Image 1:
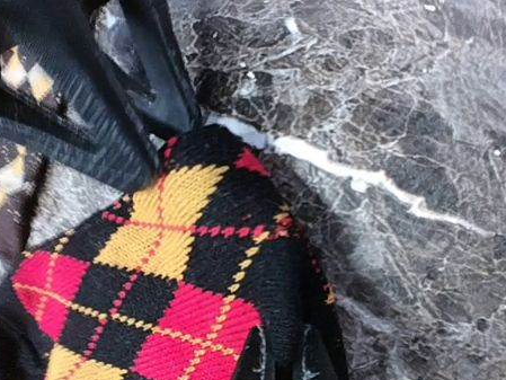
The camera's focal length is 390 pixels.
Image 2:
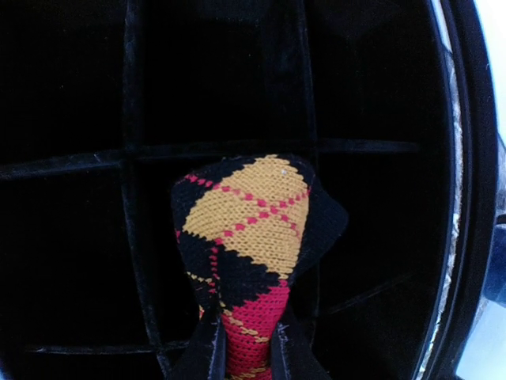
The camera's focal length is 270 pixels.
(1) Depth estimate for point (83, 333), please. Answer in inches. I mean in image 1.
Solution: 4.7 inches
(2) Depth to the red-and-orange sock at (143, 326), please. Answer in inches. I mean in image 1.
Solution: 4.4 inches
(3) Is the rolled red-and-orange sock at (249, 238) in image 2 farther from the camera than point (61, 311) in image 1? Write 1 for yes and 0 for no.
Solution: 0
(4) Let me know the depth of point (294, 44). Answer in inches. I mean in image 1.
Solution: 4.7 inches
